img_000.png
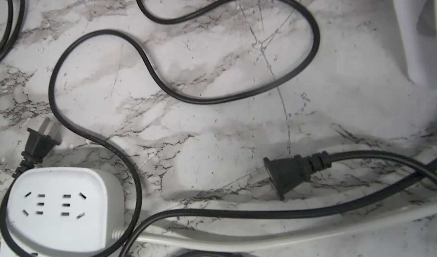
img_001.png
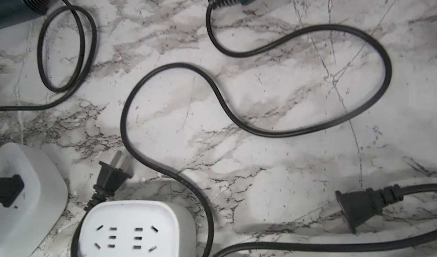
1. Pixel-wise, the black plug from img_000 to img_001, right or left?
right
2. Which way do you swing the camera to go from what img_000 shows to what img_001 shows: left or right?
left
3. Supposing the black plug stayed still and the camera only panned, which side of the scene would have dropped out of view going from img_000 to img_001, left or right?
right
